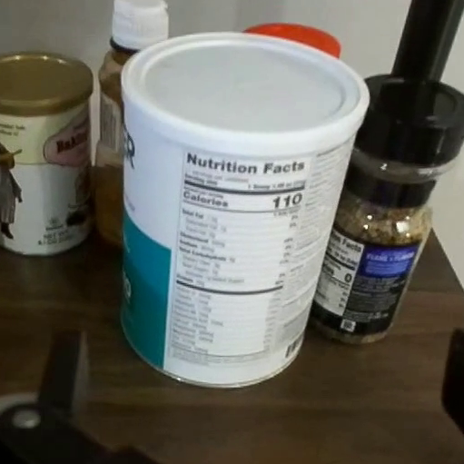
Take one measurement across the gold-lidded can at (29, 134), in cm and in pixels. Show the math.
Actual size ≈ 11.8 cm
Opposite edges: (29, 52), (29, 253)
Size in the image = 253 - 52 = 201 px
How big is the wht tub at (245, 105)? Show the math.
Actual size ≈ 17.0 cm
Opposite edges: (166, 373), (260, 35)
Size in the image = √((260 - 166)² + (373 - 35)²) = 351 px
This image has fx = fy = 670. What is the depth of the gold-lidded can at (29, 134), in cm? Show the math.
Distance = focal length × actual size / size in the image = 670 × 11.8 / 201 = 39.3 cm
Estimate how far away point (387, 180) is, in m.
0.302
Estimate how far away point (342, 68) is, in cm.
29.3
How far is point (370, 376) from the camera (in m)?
0.350
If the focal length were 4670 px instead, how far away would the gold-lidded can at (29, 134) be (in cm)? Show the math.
Distance = focal length × actual size / size in the image = 4670 × 11.8 / 201 = 274.2 cm
